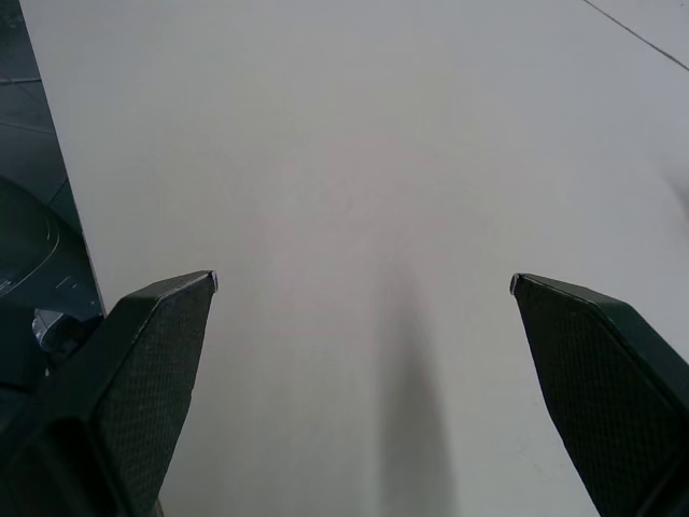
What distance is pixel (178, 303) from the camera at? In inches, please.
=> 3.1 inches
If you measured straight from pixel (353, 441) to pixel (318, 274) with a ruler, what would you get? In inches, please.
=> 2.2 inches
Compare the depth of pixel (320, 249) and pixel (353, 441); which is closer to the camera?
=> Pixel (353, 441)
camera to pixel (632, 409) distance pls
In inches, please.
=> 2.4 inches
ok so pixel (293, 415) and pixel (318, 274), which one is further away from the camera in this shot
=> Pixel (318, 274)
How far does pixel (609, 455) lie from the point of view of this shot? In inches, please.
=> 2.6 inches
